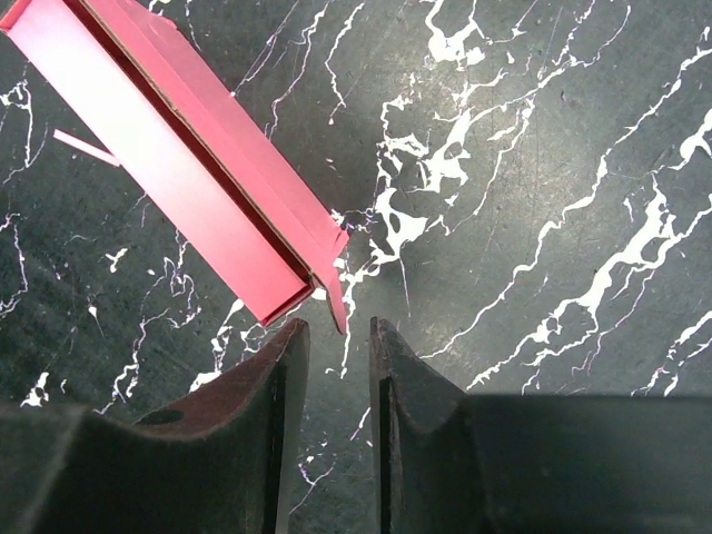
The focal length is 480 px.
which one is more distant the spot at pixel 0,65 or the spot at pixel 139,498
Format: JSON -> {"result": "spot at pixel 0,65"}
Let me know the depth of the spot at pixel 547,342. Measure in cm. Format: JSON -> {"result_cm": 24.4}
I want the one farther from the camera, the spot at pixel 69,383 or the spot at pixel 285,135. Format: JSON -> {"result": "spot at pixel 69,383"}
